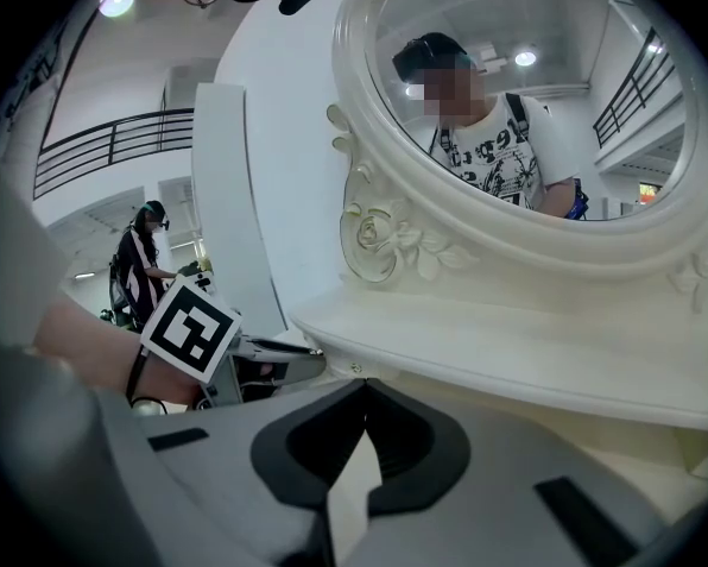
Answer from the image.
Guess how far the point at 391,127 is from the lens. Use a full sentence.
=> From the viewpoint of this photo, the point at 391,127 is 0.181 meters away.
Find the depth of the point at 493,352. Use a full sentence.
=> The point at 493,352 sits 0.121 meters from the camera.
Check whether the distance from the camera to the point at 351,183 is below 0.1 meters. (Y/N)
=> N
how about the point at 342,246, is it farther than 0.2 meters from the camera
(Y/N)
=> Y
